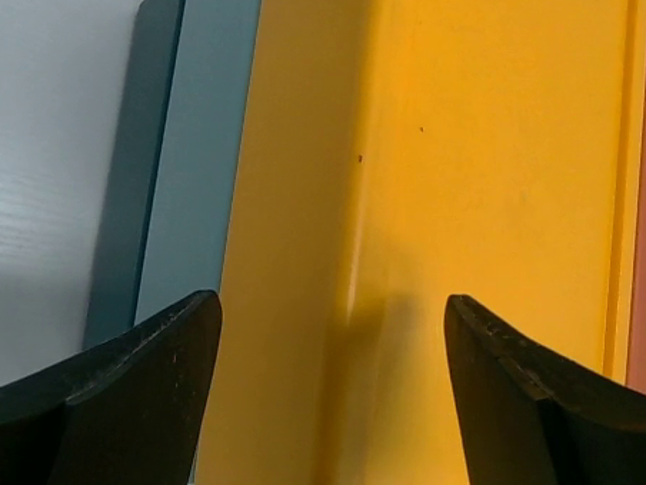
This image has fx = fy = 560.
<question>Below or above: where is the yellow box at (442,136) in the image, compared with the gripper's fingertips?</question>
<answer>In the image, the yellow box at (442,136) is above the gripper's fingertips.</answer>
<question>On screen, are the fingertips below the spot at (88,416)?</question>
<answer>No.</answer>
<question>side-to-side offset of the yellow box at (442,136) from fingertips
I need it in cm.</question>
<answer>Around 3.2 centimetres to the right.</answer>
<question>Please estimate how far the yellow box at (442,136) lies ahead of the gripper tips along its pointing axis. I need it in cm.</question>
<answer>About 5.2 centimetres, forward only.</answer>
